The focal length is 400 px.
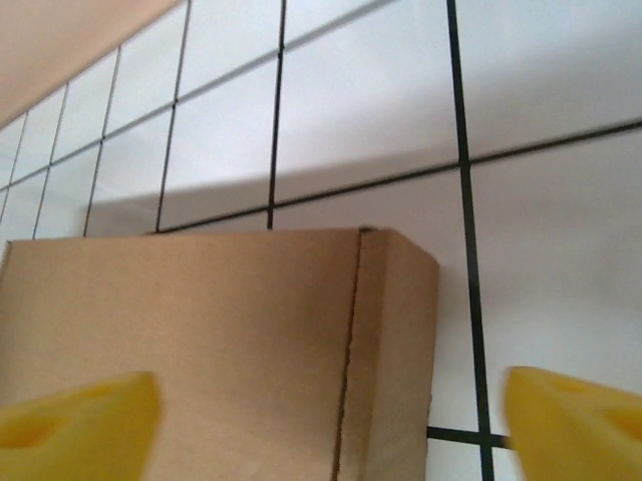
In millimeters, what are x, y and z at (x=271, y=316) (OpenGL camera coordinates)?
(-16, -23, -127)

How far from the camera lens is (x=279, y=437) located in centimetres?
11.5

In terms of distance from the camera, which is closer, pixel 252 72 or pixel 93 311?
pixel 93 311

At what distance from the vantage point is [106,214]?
30.7 centimetres

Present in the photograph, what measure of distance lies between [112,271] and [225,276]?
0.247ft

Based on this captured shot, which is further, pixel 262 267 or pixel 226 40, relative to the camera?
pixel 226 40

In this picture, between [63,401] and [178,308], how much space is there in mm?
79

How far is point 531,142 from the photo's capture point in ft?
0.472

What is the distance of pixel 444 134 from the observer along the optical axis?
16.4cm

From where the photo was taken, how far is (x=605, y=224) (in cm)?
12.5

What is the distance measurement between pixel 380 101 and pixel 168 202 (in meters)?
0.157

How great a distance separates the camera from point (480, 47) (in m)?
0.164

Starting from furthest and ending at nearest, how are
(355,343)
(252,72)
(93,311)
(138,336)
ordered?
(252,72) → (93,311) → (138,336) → (355,343)

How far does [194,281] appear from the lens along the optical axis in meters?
0.151

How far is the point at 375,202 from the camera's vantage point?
17.5cm

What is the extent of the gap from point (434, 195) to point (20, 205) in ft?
1.459

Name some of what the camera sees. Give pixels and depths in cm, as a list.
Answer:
- box (202, 332): 14.3 cm

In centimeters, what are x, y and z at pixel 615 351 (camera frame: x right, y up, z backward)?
(8.8, -3.2, -11.7)
